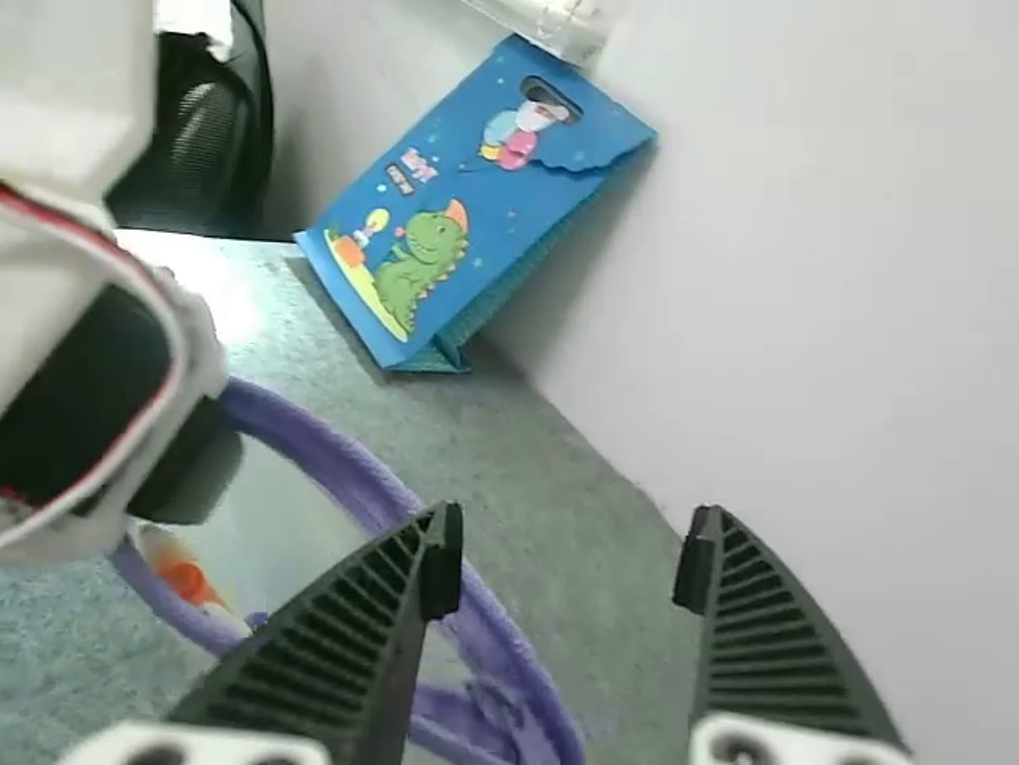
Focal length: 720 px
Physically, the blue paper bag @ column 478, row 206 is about 10.0 inches in length.
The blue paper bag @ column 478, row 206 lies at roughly 20.8 inches from the camera.
